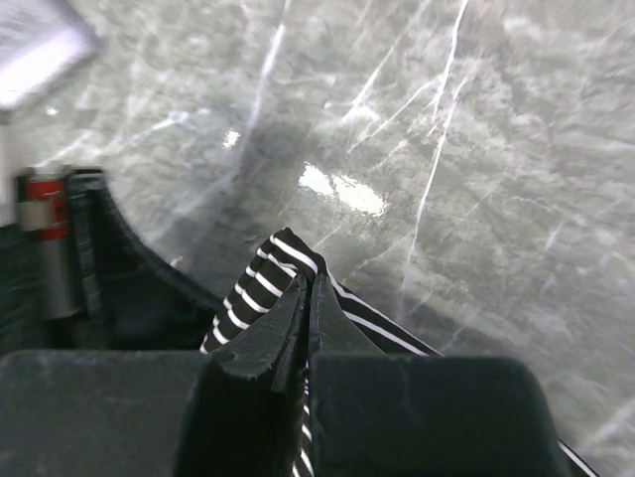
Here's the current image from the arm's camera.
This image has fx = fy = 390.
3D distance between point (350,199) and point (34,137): 23.1 centimeters.
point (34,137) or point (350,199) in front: Point (350,199).
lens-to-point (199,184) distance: 23.7 centimeters.
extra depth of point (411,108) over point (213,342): 2.7 centimeters.
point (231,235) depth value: 23.2 centimeters.
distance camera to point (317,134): 21.9 centimeters.
